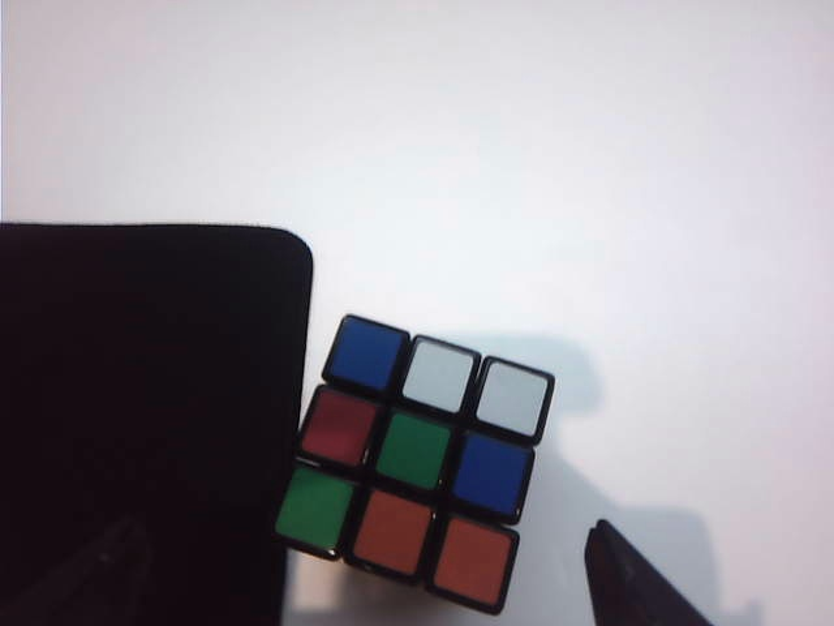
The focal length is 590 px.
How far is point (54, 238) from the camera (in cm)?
21.9
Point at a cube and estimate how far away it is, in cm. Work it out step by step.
Location: (514, 391)
Opposite edges: (477, 392), (547, 409)
Size in pixels = √((547 - 477)² + (409 - 392)²) = 72 px
Actual size ≈ 1.8 cm
Depth = focal length · actual size / size in pixels = 590 · 1.8 / 72 = 14.8 cm
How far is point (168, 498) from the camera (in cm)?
19.1
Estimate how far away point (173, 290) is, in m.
0.212
